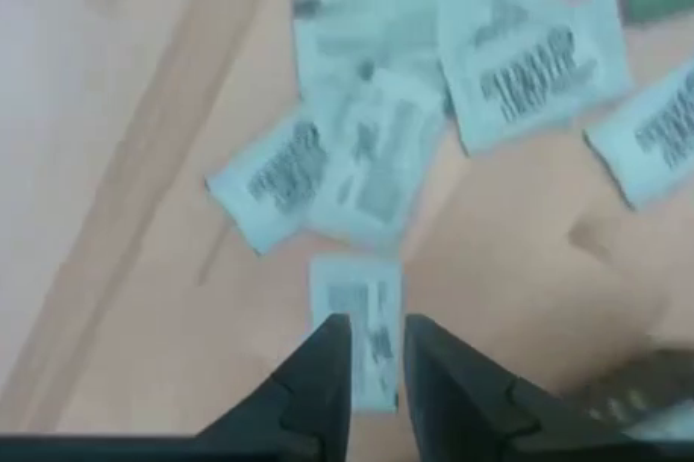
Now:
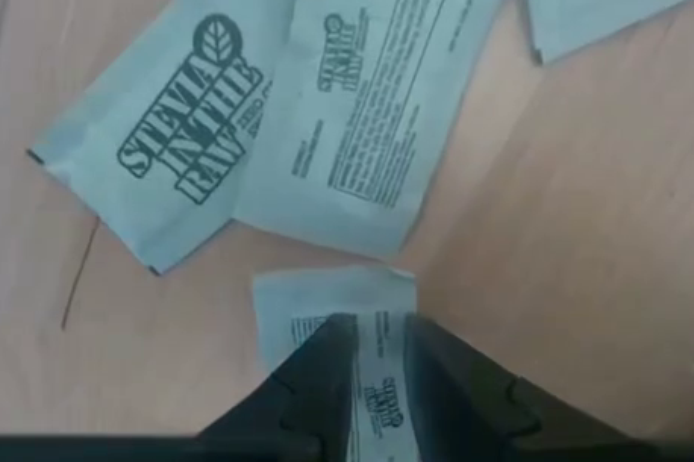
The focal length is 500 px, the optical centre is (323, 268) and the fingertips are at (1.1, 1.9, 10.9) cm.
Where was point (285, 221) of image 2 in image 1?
[331, 227]
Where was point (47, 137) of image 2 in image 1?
[215, 177]
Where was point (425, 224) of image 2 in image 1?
[407, 235]
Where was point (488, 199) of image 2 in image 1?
[441, 221]
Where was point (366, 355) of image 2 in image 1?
[371, 307]
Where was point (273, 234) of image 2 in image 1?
[325, 236]
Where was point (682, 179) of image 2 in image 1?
[548, 217]
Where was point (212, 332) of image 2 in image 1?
[284, 290]
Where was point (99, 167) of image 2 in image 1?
[238, 194]
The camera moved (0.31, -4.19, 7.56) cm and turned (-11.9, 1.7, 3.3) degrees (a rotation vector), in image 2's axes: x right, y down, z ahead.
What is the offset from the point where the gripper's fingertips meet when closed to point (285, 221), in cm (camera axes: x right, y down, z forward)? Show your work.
In image 1: (331, 227)
Lens distortion: small
Corrected for the turn = (331, 227) rotated by (11.9, -1.7, -3.3) degrees = (311, 119)
Parallax in y = 119 - 221 = -102 px
Pixels from centre = 119 - 268 = -149 px
Depth = (focal length × move down - pixels from centre × move ahead) / parallax = (500 × (-4.19) - (-149) × 7.56) / (-102) = (-2095 - (-1126.44)) / (-102) = -968.56 / (-102) = 9.5 cm
Right of the camera = (x - centre x) × depth / focal length = (285 - 323) × 9.5 / 500 = -0.7 cm
Down from the camera = (y - centre y) × depth / focal length = (221 - 268) × 9.5 / 500 = -0.9 cm
Offset = (right, down, depth) - fingertips = (-0.7, -0.9, 9.5) - (1.1, 1.9, 10.9) = (-1.8, -2.8, -1.4) cm
Between the fingers? no
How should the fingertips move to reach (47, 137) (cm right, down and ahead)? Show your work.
In image 1: (215, 177)
Lens distortion: small
Corrected for the turn = (215, 177) rotated by (11.9, -1.7, -3.3) degrees = (184, 70)
Parallax in x = 184 - 47 = 137 px
Pixels from centre = 184 - 323 = -139 px
Depth = (focal length × move right - pixels from centre × move ahead) / parallax = (500 × 0.31 - (-139) × 7.56) / 137 = (155 - (-1050.84)) / 137 = 1205.84 / 137 = 8.8 cm
Right of the camera = (x - centre x) × depth / focal length = (47 - 323) × 8.8 / 500 = -4.9 cm
Down from the camera = (y - centre y) × depth / focal length = (137 - 268) × 8.8 / 500 = -2.3 cm
Offset = (right, down, depth) - fingertips = (-4.9, -2.3, 8.8) - (1.1, 1.9, 10.9) = (-6.0, -4.2, -2.1) cm
Between the fingers? no
